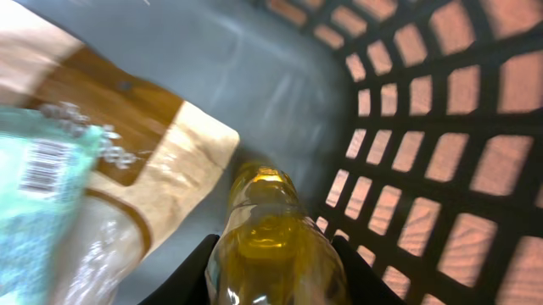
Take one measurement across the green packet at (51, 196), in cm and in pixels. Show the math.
Real size ≈ 8.6 cm
Edge pixels: (51, 119), (51, 286)
Size in pixels = 286 - 119 = 167 px
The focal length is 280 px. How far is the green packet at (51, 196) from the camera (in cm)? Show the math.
Depth = focal length × real size / size in pixels = 280 × 8.6 / 167 = 14.4 cm
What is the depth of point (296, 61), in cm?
19.9
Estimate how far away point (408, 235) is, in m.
0.131
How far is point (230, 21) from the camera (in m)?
0.184
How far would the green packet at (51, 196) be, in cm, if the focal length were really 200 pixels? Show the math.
Depth = focal length × real size / size in pixels = 200 × 8.6 / 167 = 10.3 cm
